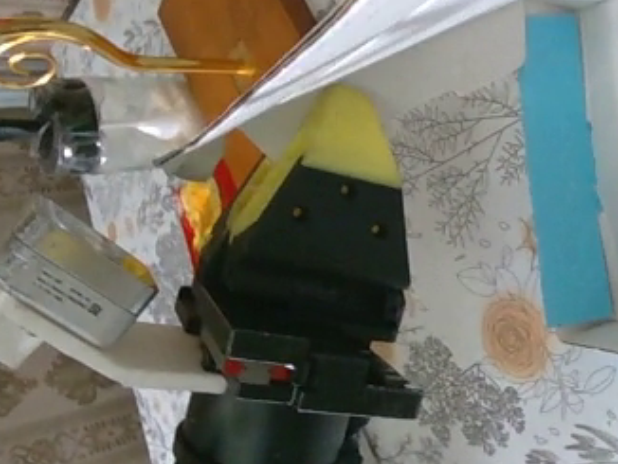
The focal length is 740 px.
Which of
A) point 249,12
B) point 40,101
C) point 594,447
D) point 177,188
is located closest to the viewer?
point 594,447

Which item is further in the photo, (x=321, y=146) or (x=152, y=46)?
(x=152, y=46)

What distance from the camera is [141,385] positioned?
0.764ft

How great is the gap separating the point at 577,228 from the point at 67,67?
2.058 feet

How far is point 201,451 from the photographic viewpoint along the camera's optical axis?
25.7cm

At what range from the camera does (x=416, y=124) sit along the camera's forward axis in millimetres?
380

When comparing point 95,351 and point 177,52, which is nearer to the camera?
point 95,351

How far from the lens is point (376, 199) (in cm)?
24.4

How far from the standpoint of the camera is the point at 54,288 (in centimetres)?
22.1

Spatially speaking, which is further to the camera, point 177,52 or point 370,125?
point 177,52

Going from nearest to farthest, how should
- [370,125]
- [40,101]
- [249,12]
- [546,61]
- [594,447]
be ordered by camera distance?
[370,125], [546,61], [594,447], [249,12], [40,101]

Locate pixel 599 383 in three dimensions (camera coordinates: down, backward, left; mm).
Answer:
(66, -307, -126)

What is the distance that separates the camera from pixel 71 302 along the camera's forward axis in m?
0.22

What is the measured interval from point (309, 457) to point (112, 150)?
318 mm

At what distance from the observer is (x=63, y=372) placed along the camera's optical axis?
31.97 inches

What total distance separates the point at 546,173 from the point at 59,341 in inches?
7.23

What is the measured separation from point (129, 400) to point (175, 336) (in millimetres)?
621

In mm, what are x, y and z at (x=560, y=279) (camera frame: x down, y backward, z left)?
(19, -286, -101)

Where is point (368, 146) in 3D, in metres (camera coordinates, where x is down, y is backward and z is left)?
(-0.028, -0.245, -0.020)

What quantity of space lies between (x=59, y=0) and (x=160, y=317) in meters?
0.33

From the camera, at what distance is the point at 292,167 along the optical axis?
0.778 feet

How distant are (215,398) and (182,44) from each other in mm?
345

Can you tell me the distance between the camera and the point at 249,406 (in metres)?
0.24
